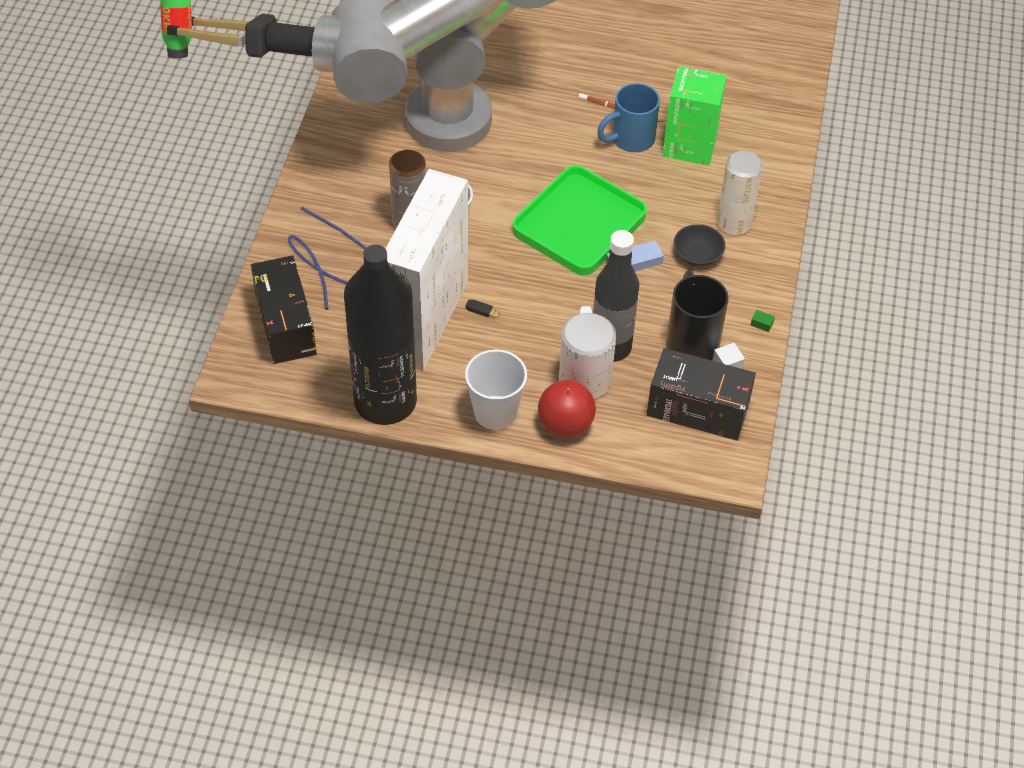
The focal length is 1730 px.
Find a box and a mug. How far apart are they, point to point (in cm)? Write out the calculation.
Box: pixel (700, 394), depth ≈ 233.4 cm
Mug: pixel (697, 315), depth ≈ 248.0 cm
Offset across the image ≈ 11.3 cm
Depth offset = 248.0 − 233.4 = 14.6 cm
Total distance = √(offset across the image² + depth offset²) = √(11.3² + 14.6²) = 18.5 cm
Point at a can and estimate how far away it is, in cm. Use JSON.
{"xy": [404, 180], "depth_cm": 249.3}
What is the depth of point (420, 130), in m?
2.676
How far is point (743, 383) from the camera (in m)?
2.346
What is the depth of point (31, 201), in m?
3.570
